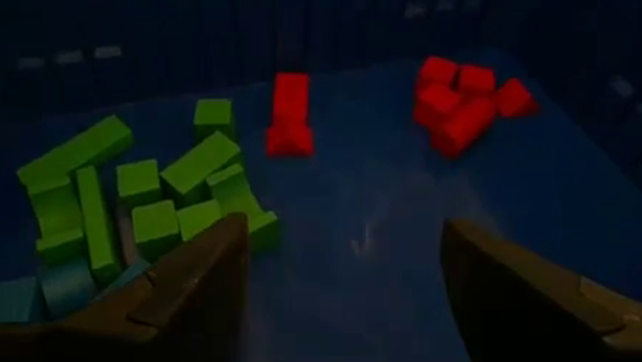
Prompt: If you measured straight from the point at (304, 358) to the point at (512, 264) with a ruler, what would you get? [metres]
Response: approximately 0.241 metres

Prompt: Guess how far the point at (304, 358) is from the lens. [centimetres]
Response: approximately 29.9 centimetres

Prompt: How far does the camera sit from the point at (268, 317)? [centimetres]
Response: approximately 31.4 centimetres

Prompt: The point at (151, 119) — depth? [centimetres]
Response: approximately 41.9 centimetres

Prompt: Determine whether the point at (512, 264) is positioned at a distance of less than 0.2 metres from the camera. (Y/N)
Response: Y

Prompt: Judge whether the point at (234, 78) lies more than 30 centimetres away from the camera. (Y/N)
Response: Y

